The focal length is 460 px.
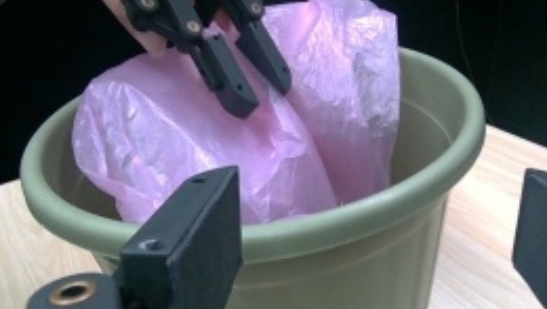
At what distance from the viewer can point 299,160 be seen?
0.731ft

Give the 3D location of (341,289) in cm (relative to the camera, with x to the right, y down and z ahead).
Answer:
(2.7, 5.2, 17.4)

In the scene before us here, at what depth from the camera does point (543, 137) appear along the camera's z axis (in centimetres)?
159.2

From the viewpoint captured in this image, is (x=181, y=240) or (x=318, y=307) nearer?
(x=181, y=240)

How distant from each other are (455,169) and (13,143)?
130.1 centimetres

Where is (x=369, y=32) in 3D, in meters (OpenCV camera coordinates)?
(0.053, -0.067, 0.249)

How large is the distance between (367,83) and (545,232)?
0.17 m

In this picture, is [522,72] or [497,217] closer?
[497,217]

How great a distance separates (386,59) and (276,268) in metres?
0.14

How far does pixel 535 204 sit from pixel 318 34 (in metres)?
0.18

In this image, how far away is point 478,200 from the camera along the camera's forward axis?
451 millimetres

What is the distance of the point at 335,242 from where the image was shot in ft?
0.48

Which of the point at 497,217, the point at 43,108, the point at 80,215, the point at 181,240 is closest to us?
the point at 181,240

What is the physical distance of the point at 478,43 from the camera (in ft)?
5.31

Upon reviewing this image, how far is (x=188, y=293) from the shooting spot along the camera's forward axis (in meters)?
0.07

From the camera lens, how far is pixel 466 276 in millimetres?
367

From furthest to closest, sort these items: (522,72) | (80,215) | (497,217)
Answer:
(522,72) > (497,217) > (80,215)

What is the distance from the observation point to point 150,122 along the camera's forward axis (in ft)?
0.74

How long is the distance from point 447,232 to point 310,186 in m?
0.25

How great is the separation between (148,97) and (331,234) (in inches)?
5.01

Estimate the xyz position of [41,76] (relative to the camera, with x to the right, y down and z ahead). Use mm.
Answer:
(-564, -191, 1209)

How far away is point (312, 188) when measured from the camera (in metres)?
0.23

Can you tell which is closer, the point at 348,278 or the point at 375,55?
the point at 348,278
